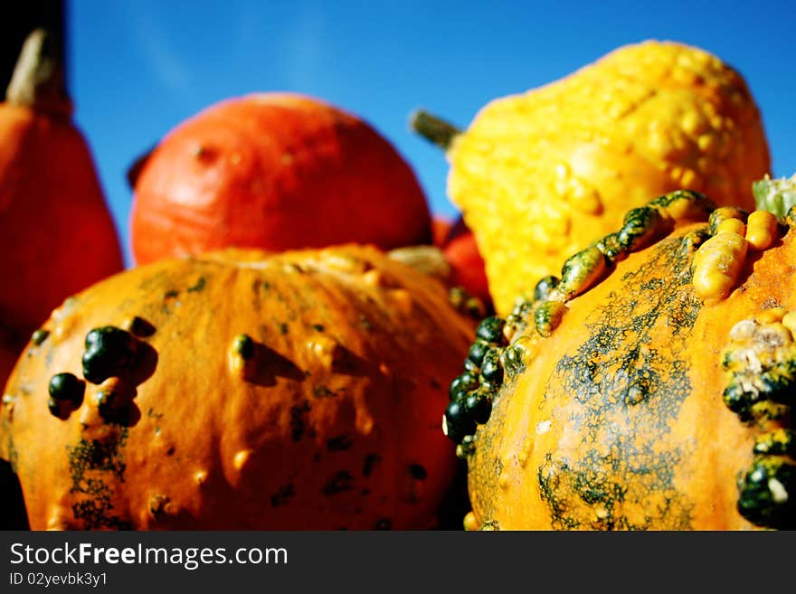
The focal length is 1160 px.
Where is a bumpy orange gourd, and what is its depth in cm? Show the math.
Position in the image: (599, 155)
Opposite edges: (460, 209), (751, 95)
Size in pixels = sqrt((751 - 460)^2 + (209 - 95)^2) = 313 px
Physical size: about 13.0 cm
Depth = focal length * physical size / size in pixels = 1160 * 13.0 / 313 = 48.2 cm
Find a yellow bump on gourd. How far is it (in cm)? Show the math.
Position in the image: (719, 265)
Opposite edges: (703, 298), (734, 232)
Size in pixels = sqrt((734 - 703)^2 + (298 - 232)^2) = 73 px
Physical size: about 2.1 cm
Depth = focal length * physical size / size in pixels = 1160 * 2.1 / 73 = 33.4 cm
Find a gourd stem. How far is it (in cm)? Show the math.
Position in the image: (40, 77)
Opposite edges: (33, 30), (44, 111)
Size in pixels = sqrt((44 - 33)^2 + (111 - 30)^2) = 82 px
Physical size: about 4.6 cm
Depth = focal length * physical size / size in pixels = 1160 * 4.6 / 82 = 65.1 cm
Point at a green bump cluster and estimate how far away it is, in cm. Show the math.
Position in the image: (613, 253)
Opposite edges: (534, 311), (696, 192)
Size in pixels = sqrt((696 - 534)^2 + (311 - 192)^2) = 201 px
Physical size: about 6.5 cm
Depth = focal length * physical size / size in pixels = 1160 * 6.5 / 201 = 37.5 cm
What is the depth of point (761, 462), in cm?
30.9
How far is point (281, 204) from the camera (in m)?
0.57
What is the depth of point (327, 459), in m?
0.41
